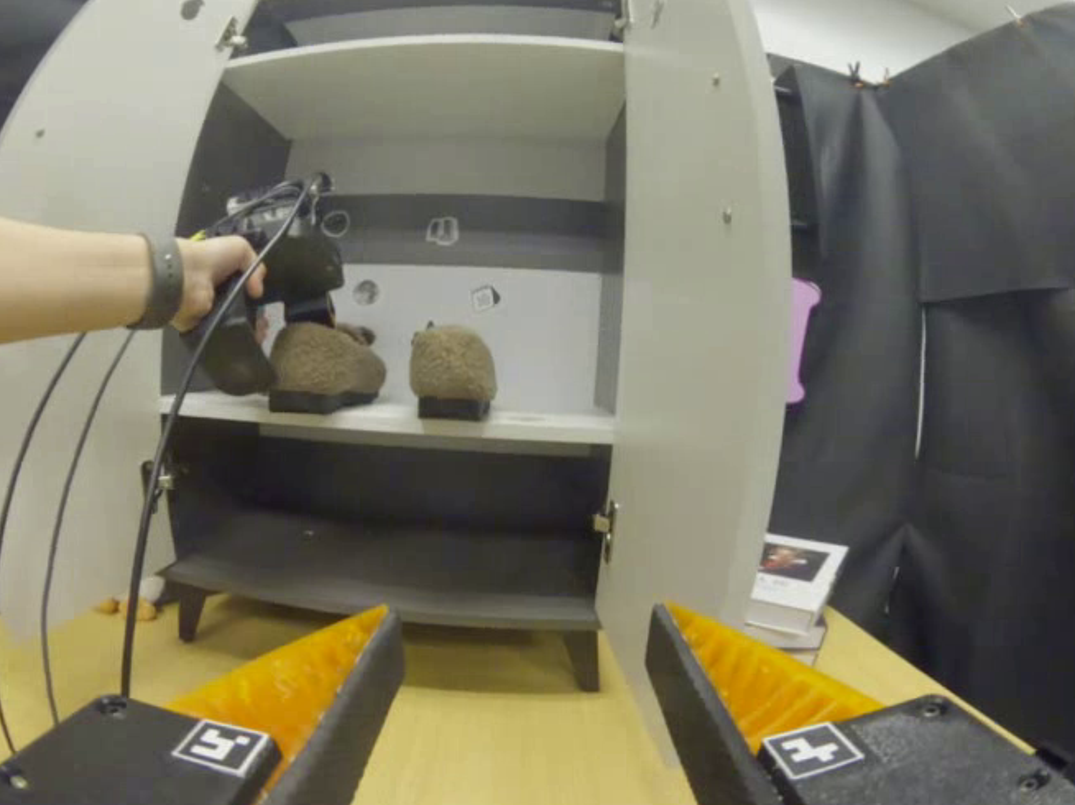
- The fuzzy brown shoe at (451, 357): how wide? Answer in mm.
- around 71 millimeters
